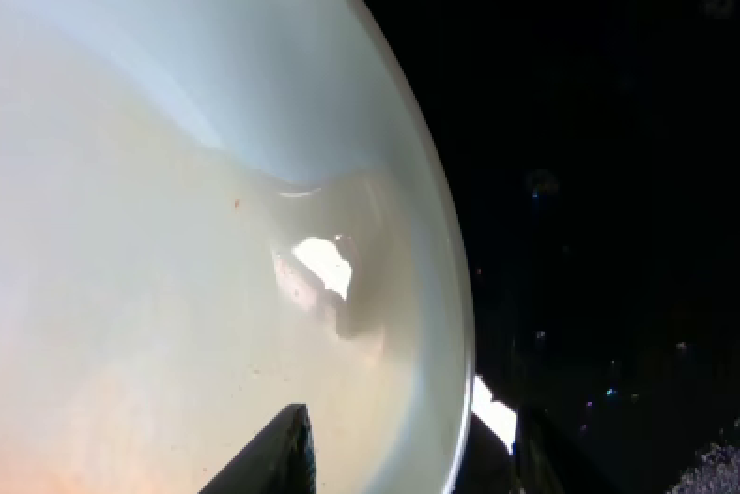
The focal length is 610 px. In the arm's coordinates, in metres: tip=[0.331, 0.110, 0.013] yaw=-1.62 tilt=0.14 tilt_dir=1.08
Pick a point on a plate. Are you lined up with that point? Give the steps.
Plate: pixel (94, 237)
Where the gripper would land: (419, 385)
Offset right in the image: about -0.062 m
Offset up in the image: about 0.025 m
Image right, in the arm's axes = (cos(yaw), sin(yaw)) = (cos(-1.62), sin(-1.62)) = (-0.049, -0.999)
Image up, in the arm's axes = (-sin(yaw), cos(yaw)) = (0.999, -0.049)
Move = offset right * image right + offset up * image up = -0.062 * (-0.049, -0.999) + 0.025 * (0.999, -0.049) = (0.028, 0.061) m
Target = tip + move = (0.331, 0.110) + (0.028, 0.061) = (0.359, 0.171) m
Distance to move = sqrt(0.028^2 + 0.061^2) = 0.067 m
Lined up (within 0.02 m)? 0.067 >= 0.02, so no
